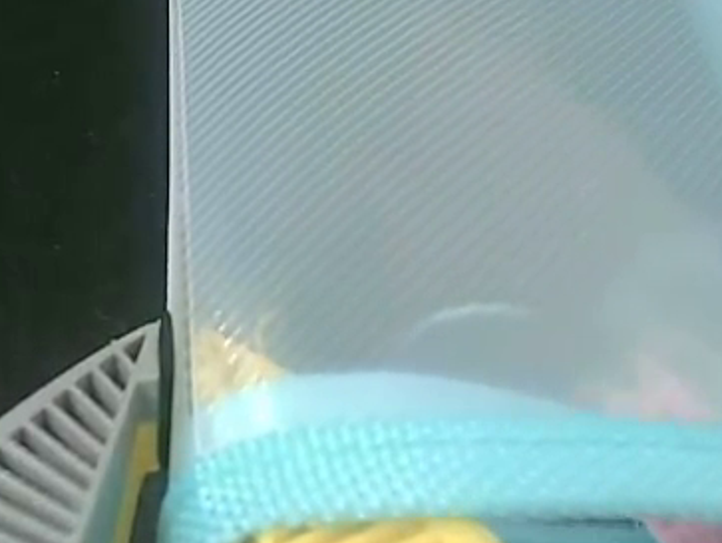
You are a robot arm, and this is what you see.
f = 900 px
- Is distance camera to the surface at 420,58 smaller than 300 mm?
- yes
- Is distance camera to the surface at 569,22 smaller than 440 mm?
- yes
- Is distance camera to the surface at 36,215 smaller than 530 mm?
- yes
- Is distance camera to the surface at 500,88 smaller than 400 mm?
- yes
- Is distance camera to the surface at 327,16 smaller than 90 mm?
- no
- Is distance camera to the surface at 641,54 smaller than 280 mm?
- yes
